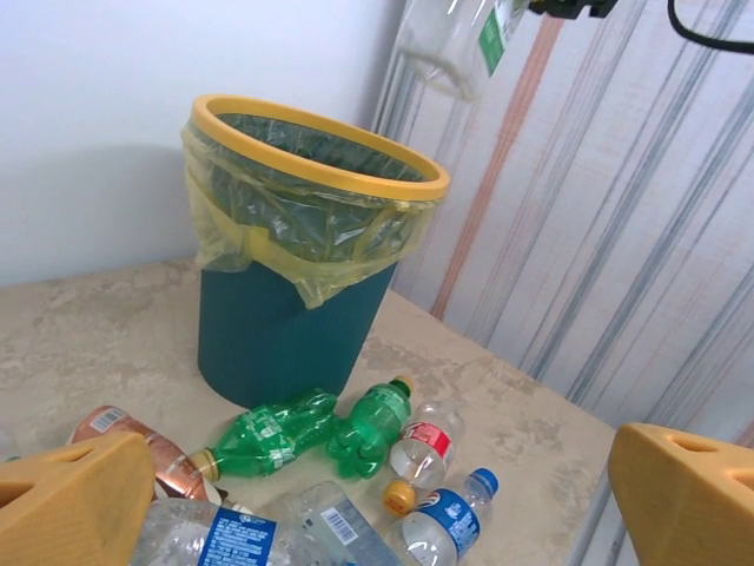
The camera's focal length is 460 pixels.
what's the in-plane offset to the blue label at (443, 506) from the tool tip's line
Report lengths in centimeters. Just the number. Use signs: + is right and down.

+6.2, +29.4

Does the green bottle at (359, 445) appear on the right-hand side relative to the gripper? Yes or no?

no

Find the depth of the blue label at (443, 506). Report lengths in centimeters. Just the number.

41.5

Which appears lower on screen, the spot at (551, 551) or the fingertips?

the spot at (551, 551)

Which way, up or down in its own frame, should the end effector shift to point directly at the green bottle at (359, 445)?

down

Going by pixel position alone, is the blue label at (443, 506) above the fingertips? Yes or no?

no

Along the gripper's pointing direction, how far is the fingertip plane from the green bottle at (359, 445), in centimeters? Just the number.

27.3

